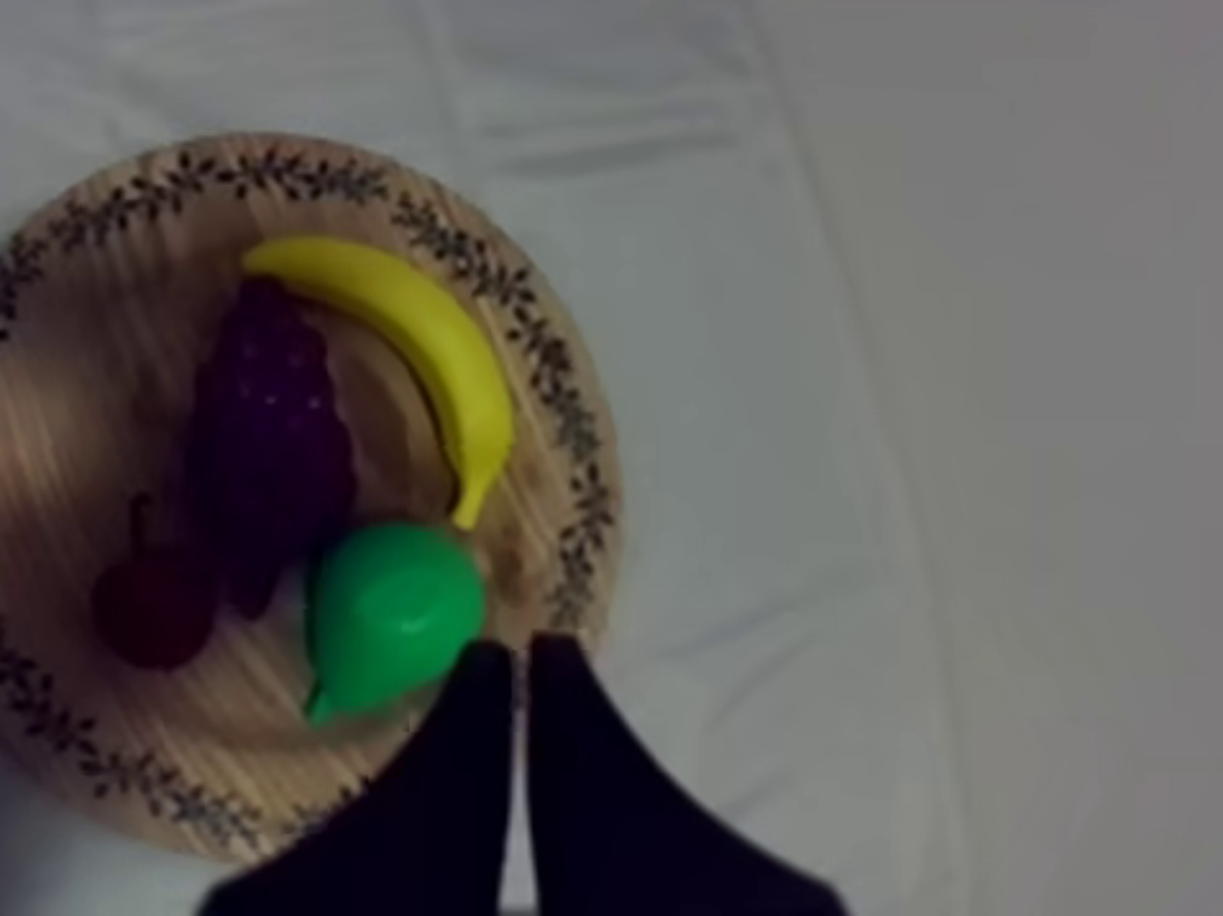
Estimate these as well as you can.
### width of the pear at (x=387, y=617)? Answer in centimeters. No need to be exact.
7 centimeters, roughly.

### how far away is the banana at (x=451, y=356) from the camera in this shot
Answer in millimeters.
Somewhere near 395 millimeters.

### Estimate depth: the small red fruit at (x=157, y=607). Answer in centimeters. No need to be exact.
33 centimeters or so.

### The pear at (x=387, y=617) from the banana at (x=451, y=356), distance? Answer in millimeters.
Straight line: 107 millimeters.

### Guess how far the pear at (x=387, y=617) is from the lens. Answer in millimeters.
Depth: 356 millimeters.

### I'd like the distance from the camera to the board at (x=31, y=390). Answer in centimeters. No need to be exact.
The depth is 35 centimeters.

